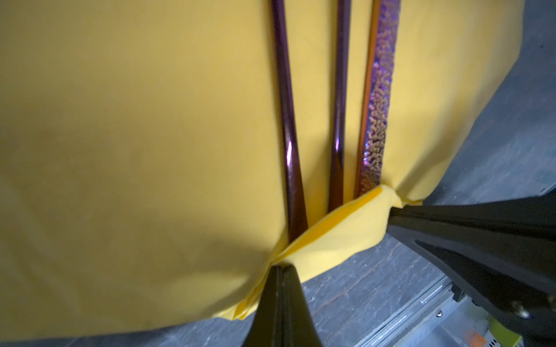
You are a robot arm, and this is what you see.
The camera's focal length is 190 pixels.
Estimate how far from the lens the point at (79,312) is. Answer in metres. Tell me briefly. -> From where the picture was taken, the point at (79,312) is about 0.062 metres away.
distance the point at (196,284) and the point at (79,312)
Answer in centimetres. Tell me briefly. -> Measured in 3D, the distance from the point at (196,284) to the point at (79,312) is 3.4 centimetres.
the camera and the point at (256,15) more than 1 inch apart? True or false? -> true
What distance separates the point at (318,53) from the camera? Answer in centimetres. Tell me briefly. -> From the viewpoint of this photo, the point at (318,53) is 6.7 centimetres away.
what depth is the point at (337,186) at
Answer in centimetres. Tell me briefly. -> In camera coordinates, the point at (337,186) has a depth of 9.1 centimetres.
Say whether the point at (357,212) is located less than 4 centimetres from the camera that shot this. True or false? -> false
